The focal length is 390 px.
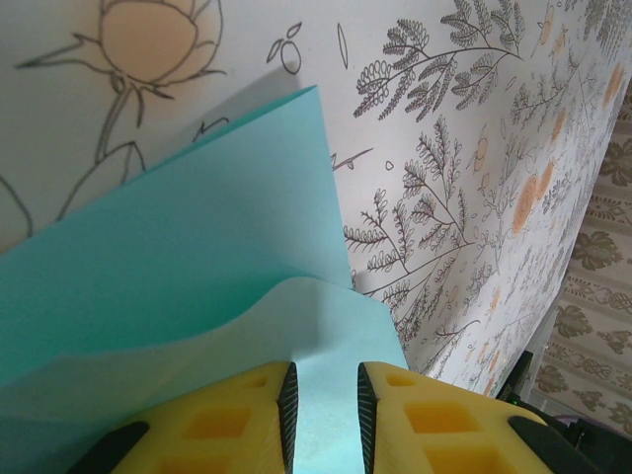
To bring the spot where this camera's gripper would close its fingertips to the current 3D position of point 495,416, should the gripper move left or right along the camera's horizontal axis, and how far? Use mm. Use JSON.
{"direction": "right", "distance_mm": 27}

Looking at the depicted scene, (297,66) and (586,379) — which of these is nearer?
(297,66)

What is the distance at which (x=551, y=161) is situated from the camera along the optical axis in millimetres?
259

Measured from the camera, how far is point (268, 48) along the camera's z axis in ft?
0.210

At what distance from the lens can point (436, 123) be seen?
0.117 metres

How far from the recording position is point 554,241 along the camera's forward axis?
38.3 cm

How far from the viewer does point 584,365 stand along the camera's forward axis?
66.8 centimetres

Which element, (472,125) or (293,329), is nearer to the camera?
(293,329)

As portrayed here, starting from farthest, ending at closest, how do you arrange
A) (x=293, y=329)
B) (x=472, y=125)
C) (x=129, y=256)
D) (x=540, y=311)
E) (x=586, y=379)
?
(x=586, y=379) > (x=540, y=311) > (x=472, y=125) > (x=293, y=329) > (x=129, y=256)

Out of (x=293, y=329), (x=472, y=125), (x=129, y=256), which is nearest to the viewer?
(x=129, y=256)

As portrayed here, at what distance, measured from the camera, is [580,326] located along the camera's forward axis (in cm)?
64.7

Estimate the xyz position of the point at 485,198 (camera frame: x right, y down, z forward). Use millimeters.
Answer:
(76, -18, 176)

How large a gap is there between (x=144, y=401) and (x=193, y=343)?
0.041 feet

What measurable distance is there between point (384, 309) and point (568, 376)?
749 mm

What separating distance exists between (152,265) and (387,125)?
0.217 feet

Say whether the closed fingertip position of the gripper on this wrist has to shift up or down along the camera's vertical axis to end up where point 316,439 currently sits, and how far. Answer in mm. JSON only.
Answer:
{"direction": "down", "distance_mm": 29}

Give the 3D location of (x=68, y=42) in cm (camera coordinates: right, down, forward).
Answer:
(-2.9, -2.2, 4.4)

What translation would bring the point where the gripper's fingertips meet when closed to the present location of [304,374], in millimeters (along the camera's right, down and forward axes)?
(-6, 3, 10)

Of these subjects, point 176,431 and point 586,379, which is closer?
point 176,431

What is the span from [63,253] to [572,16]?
0.240m

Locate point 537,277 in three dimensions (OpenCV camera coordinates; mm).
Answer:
(213, 39, 373)

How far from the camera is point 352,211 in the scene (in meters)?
0.098

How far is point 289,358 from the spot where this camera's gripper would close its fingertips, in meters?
0.010

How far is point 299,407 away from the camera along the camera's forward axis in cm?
10.7

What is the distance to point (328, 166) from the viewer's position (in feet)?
0.278

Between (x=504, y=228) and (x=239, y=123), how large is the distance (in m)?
0.195
